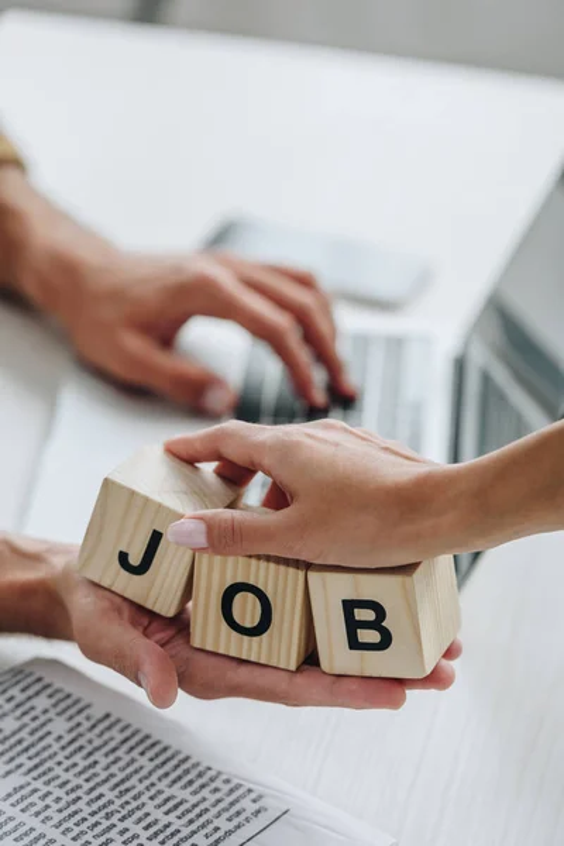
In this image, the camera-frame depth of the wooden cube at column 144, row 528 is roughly 0.878m.
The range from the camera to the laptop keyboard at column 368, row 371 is 1.201m.
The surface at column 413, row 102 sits 1.542m from the camera.
